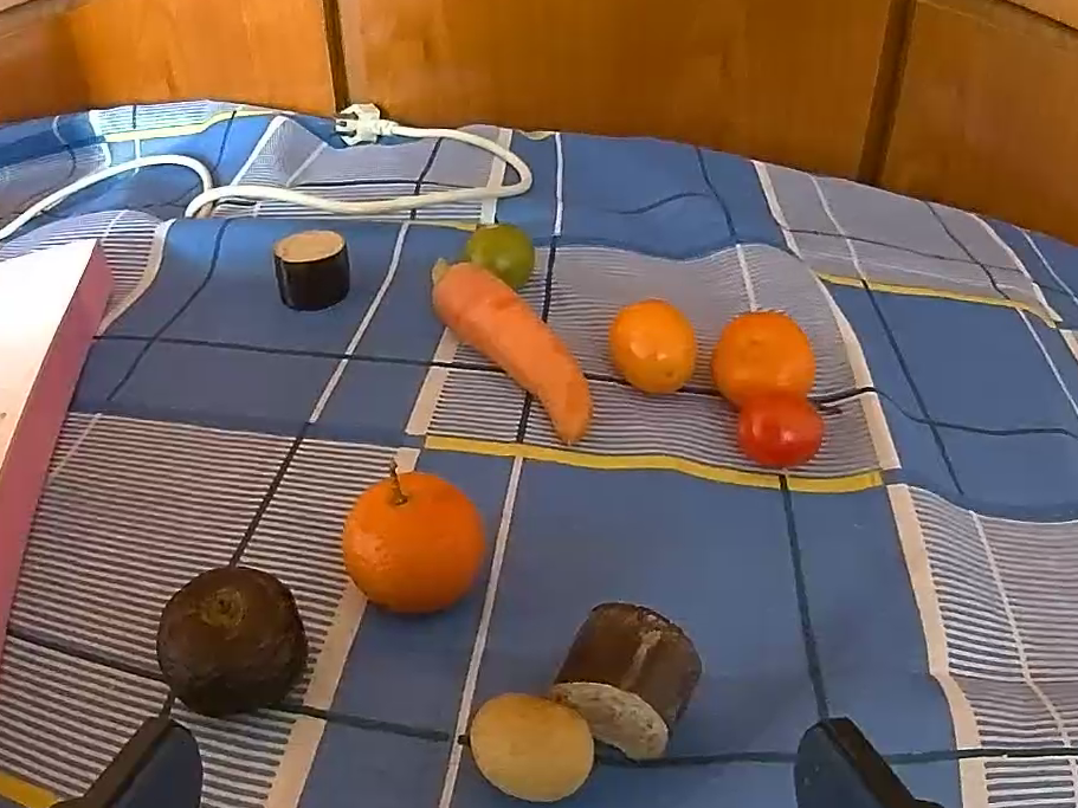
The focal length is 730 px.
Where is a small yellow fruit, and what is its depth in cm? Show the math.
Pixel: (529, 745)
Endpoints: (469, 735), (593, 760)
Span in the image = √((593 - 469)² + (760 - 735)²) = 126 px
True span ≈ 2.8 cm
Distance = focal length × true span / span in the image = 730 × 2.8 / 126 = 16.2 cm
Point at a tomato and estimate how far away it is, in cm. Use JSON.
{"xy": [780, 431], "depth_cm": 23.3}
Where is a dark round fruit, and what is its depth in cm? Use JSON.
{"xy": [233, 650], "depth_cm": 16.8}
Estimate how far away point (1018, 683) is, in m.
0.174
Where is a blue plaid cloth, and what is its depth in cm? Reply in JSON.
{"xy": [1069, 569], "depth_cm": 20.5}
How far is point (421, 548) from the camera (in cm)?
18.4
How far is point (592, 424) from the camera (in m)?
0.258
